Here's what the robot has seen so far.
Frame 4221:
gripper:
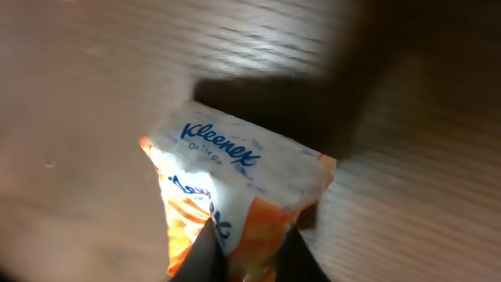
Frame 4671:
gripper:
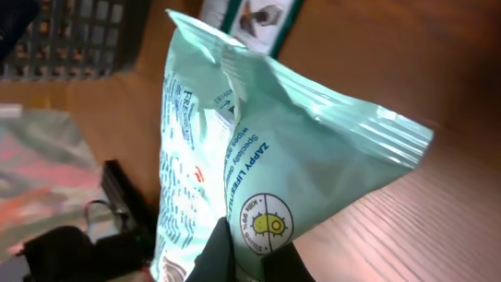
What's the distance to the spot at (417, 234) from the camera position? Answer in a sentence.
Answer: The distance from the camera to the spot at (417, 234) is 21.9 cm.
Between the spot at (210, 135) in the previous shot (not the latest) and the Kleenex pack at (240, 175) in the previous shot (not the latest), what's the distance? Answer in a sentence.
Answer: The Kleenex pack at (240, 175) in the previous shot (not the latest) lies at a distance from the spot at (210, 135) in the previous shot (not the latest) of about 1.7 cm.
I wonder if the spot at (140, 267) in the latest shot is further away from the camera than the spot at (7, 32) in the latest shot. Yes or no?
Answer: Yes.
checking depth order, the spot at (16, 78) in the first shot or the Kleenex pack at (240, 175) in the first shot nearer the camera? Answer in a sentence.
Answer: Between the spot at (16, 78) in the first shot and the Kleenex pack at (240, 175) in the first shot, the one more in the foreground is the Kleenex pack at (240, 175) in the first shot.
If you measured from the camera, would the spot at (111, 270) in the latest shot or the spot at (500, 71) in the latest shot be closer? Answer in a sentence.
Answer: Between the spot at (111, 270) in the latest shot and the spot at (500, 71) in the latest shot, the one closer to the camera is the spot at (500, 71) in the latest shot.
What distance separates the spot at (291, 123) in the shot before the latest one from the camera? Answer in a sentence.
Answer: The range from the camera to the spot at (291, 123) in the shot before the latest one is 9.3 cm.
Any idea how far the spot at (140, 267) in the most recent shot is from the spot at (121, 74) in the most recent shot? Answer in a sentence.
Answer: The distance separating the spot at (140, 267) in the most recent shot and the spot at (121, 74) in the most recent shot is roughly 34.6 cm.
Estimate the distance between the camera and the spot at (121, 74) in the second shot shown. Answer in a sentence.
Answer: The spot at (121, 74) in the second shot shown appears at a camera distance of 55.9 cm.
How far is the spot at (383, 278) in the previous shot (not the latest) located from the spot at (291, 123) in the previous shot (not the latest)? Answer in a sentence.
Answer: A straight line from the spot at (383, 278) in the previous shot (not the latest) to the spot at (291, 123) in the previous shot (not the latest) would be 7.7 cm long.
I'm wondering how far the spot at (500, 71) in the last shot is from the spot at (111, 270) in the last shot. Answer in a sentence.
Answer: The Euclidean distance from the spot at (111, 270) in the last shot to the spot at (500, 71) in the last shot measures 47.0 cm.
